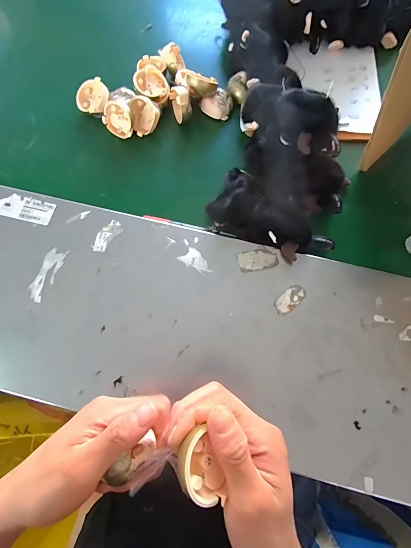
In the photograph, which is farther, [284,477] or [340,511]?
[340,511]

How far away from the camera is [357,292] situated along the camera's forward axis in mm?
368

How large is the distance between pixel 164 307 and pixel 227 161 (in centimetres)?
24.5

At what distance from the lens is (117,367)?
1.135 ft

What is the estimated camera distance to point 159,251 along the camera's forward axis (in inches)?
14.97

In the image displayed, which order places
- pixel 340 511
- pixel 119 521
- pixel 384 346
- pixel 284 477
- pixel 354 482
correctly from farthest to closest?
pixel 340 511 > pixel 119 521 > pixel 384 346 > pixel 354 482 > pixel 284 477

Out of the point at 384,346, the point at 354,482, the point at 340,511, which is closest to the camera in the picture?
the point at 354,482

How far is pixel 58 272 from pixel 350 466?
0.391 metres

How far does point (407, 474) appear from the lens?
0.313 meters

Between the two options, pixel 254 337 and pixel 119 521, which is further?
pixel 119 521

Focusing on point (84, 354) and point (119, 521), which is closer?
point (84, 354)

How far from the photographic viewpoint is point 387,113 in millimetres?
357

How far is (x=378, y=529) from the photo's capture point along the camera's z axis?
48.2 cm

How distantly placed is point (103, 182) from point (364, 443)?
0.458m

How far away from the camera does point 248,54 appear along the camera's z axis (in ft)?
1.451

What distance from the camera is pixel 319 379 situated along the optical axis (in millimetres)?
337

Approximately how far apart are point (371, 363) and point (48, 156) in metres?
0.504

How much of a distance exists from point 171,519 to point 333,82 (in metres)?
0.655

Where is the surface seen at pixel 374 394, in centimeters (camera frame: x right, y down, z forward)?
(18.4, 13.2, 33.4)

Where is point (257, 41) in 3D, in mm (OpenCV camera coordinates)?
(75, -335, 440)

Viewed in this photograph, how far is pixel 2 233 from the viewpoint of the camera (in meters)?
0.394

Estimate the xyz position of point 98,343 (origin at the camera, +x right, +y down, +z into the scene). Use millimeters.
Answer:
(-123, 80, 353)

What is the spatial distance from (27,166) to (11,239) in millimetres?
122
